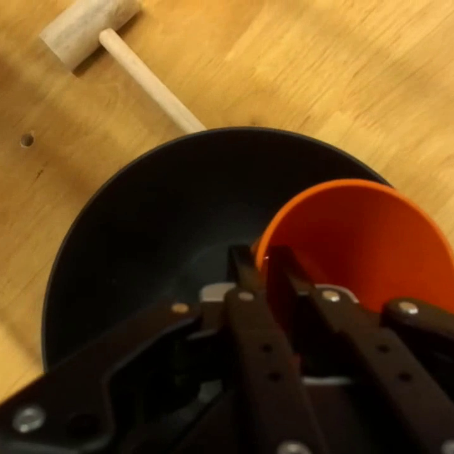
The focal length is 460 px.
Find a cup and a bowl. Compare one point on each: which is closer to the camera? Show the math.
Cup: pixel (382, 236), depth: about 18.4 cm
Bowl: pixel (145, 234), depth: about 24.4 cm
Compare the depths: 18.4 < 24.4
Closer to the camera: cup
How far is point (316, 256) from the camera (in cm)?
21.0
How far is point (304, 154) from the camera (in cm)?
20.3
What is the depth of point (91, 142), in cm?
29.9
